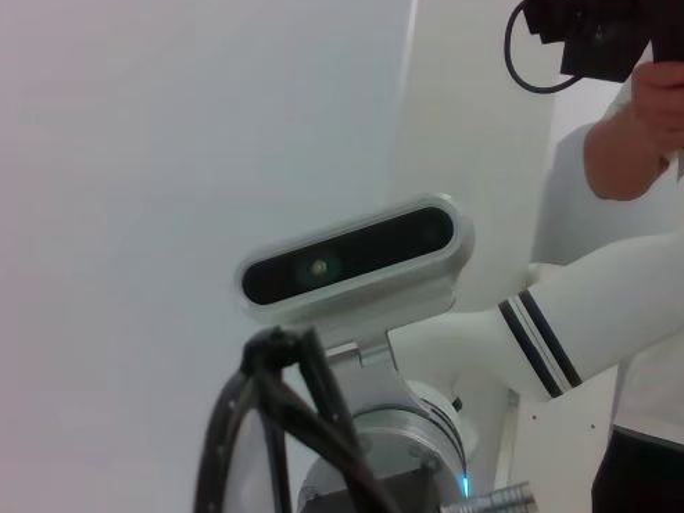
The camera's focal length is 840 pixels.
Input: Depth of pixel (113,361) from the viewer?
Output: 74 cm.
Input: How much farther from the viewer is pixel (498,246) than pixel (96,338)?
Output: 110 cm.
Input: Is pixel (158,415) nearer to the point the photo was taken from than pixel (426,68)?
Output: Yes.
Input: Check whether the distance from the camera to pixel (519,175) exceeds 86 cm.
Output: Yes.
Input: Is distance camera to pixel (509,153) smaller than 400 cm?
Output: Yes.
